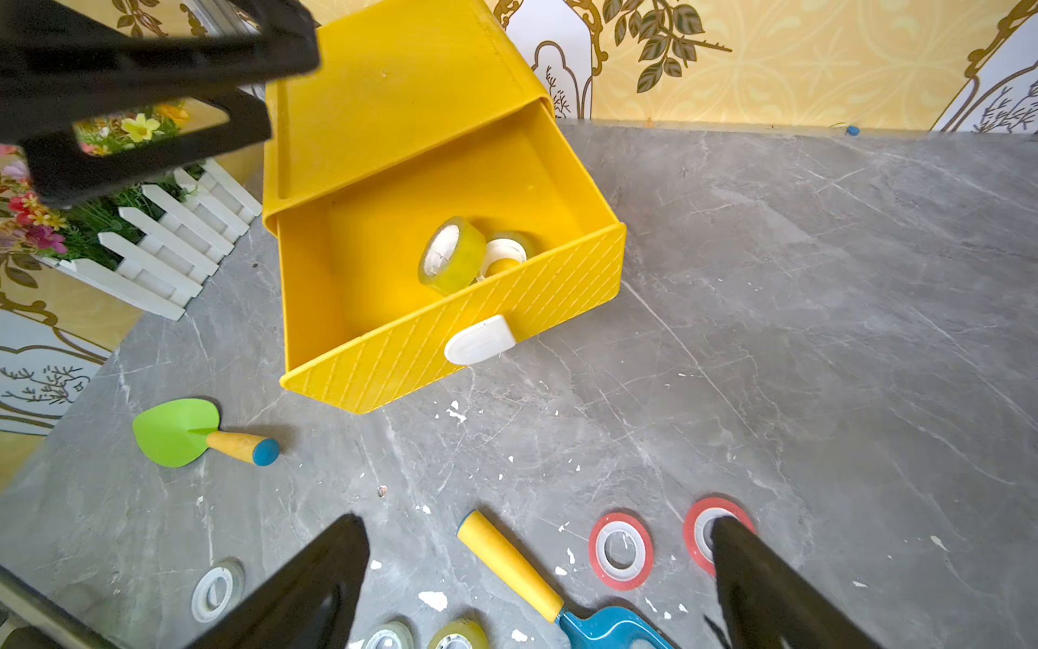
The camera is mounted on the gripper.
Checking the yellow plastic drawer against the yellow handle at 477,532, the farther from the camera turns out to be the yellow handle.
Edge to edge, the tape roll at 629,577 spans 5.0 centimeters.
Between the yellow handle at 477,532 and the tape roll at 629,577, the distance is 12.4 centimeters.
